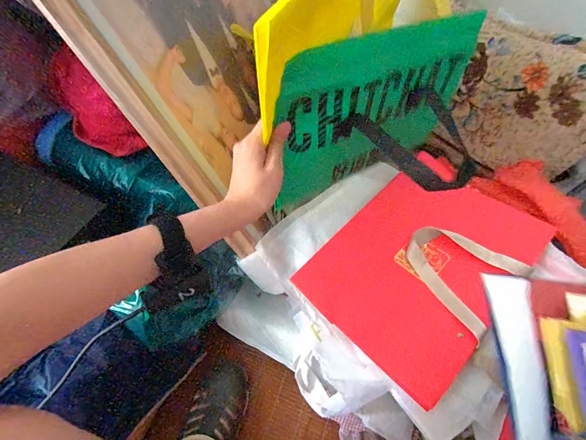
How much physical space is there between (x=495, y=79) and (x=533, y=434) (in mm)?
671

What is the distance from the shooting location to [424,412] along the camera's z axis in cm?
39.2

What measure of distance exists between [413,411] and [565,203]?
0.516 metres

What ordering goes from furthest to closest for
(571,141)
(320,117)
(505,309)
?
(571,141), (320,117), (505,309)

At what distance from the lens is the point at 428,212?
538 mm

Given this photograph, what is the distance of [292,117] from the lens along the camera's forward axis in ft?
1.160

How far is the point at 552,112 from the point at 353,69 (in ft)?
1.794

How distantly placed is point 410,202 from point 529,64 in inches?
16.86

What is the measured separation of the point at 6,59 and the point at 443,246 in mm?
777

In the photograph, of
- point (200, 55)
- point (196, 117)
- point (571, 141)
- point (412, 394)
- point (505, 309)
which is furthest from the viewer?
point (571, 141)

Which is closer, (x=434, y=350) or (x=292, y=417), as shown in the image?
(x=434, y=350)

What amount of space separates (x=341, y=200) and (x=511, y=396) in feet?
1.127

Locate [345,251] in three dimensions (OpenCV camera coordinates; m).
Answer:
(0.085, 0.050, 0.506)

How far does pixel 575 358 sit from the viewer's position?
0.759 feet

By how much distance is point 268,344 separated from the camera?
0.590 meters

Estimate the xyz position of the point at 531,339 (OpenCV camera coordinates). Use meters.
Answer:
(0.213, 0.107, 0.281)

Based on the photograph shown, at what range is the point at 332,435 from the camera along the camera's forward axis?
553 mm

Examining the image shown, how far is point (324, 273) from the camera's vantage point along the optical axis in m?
0.492

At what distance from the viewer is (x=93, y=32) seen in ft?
1.124

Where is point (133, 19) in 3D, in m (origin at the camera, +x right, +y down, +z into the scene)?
(-0.225, -0.283, 0.444)

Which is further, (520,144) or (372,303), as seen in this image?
(520,144)

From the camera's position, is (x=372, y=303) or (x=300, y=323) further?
(x=300, y=323)

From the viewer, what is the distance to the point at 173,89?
46.7 cm
